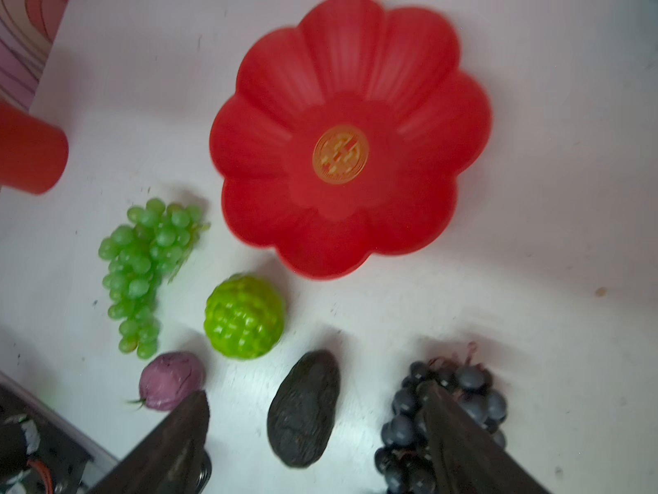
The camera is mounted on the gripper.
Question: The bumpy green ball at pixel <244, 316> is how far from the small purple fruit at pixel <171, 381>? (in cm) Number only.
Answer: 10.5

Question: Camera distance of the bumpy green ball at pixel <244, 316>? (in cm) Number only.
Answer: 24.0

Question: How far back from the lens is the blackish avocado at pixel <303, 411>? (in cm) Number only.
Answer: 22.4

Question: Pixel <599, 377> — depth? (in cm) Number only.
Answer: 22.7

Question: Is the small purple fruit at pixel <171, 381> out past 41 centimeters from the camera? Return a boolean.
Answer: false

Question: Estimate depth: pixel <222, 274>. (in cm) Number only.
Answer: 31.6

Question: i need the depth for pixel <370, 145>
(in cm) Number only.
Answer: 29.7

